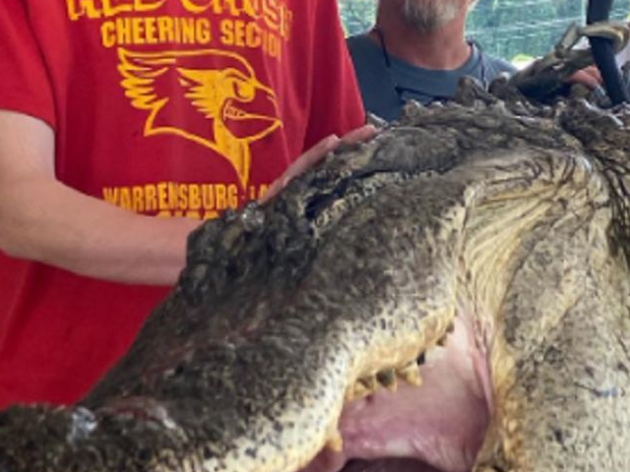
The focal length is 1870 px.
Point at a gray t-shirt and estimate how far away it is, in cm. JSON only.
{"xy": [409, 78], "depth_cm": 286.0}
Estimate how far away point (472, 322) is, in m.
1.723
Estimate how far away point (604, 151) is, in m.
1.868
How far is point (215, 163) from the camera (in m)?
2.109
